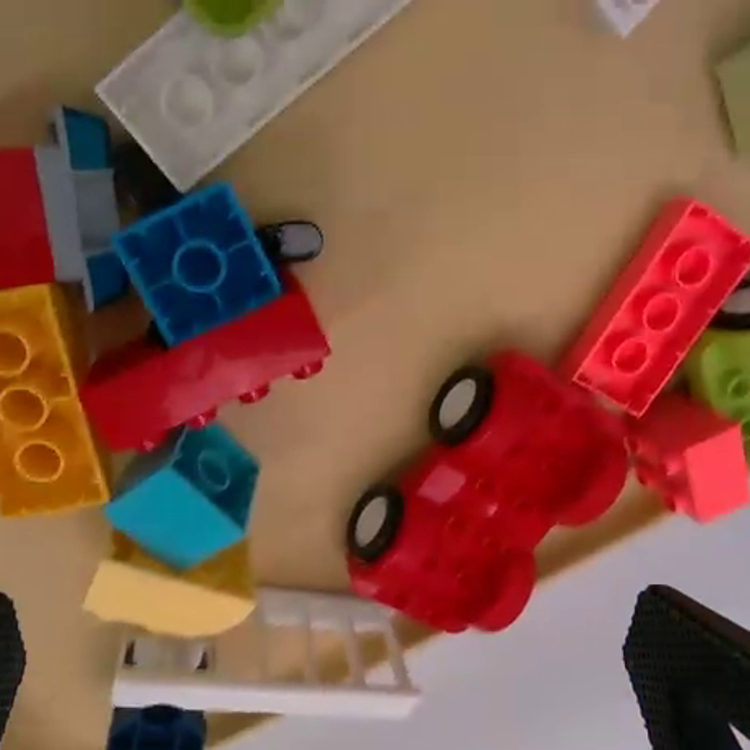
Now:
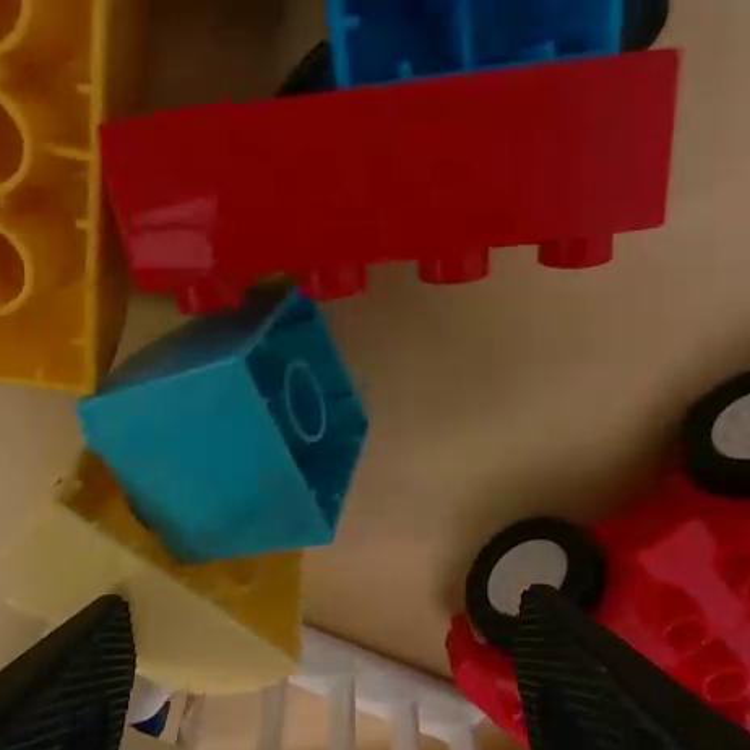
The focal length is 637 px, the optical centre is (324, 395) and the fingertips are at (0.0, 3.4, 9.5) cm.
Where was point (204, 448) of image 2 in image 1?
[172, 511]
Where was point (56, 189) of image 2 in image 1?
[61, 414]
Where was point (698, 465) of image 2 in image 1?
[435, 434]
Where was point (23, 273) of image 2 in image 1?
[58, 457]
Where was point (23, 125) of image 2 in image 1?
[40, 396]
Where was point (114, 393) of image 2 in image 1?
[118, 499]
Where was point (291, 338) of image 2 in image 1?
[196, 443]
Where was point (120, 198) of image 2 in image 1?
[95, 419]
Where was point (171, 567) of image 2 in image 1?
[174, 574]
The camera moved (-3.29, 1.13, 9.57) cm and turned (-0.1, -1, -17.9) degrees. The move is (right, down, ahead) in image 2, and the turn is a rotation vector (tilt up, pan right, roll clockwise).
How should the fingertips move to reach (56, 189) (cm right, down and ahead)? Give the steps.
In image 1: (61, 414)
Lens distortion: small
Without the rotation = (61, 414) rotated by (0.1, 1, 17.9) degrees = (81, 333)
Shift in y = 333 - 189 = 144 px
Pixels from centre = 333 - 395 = -62 px
Depth = (focal length * move down - pixels from centre * move ahead) / shift = (637 * 1.13 - (-62) * 9.57) / 144 = (719.81 - (-593.34)) / 144 = 1313.15 / 144 = 9.1 cm
Right of the camera = (x - centre x) * depth / focal length = (56 - 324) * 9.1 / 637 = -3.8 cm
Down from the camera = (y - centre y) * depth / focal length = (189 - 395) * 9.1 / 637 = -2.9 cm
From the fingertips = (right, down, depth) - fingertips = (-3.8, -2.9, 9.1) - (0.0, 3.4, 9.5) = (-3.8, -6.3, -0.4) cm
If I closed now, would that point be between the fingertips? no
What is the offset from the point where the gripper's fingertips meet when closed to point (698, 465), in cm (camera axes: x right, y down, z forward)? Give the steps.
In image 1: (435, 434)
Lens distortion: small
Without the rotation = (435, 434) rotated by (0.1, 1, 17.9) degrees = (429, 467)
Shift in x = 429 - 698 = -269 px
Pixels from centre = 429 - 324 = 105 px
Depth = (focal length * move right - pixels from centre * move ahead) / shift = (637 * (-3.29) - 105 * 9.57) / (-269) = (-2095.73 - 1004.85) / (-269) = -3100.58 / (-269) = 11.5 cm
Right of the camera: about 6.9 cm
Down from the camera: about 1.3 cm
From the fingertips = (right, down, depth) - fingertips = (6.9, 1.3, 11.5) - (0.0, 3.4, 9.5) = (6.9, -2.1, 2.0) cm
If I closed now, would that point be between the fingertips? no
